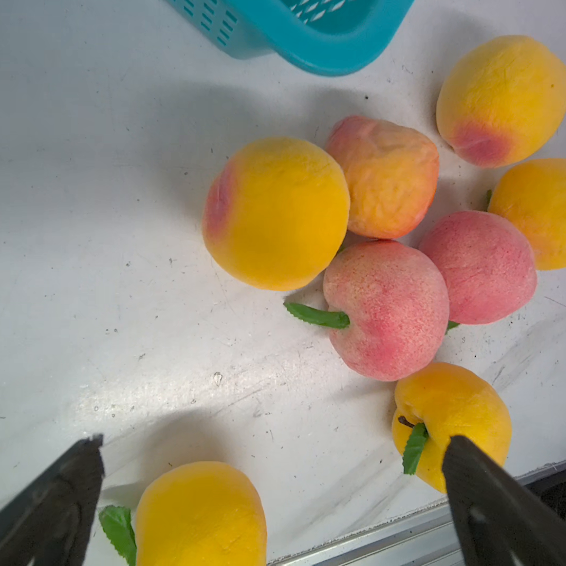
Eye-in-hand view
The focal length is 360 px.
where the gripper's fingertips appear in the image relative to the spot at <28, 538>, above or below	above
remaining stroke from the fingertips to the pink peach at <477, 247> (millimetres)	147
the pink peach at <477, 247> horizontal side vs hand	right
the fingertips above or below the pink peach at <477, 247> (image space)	below
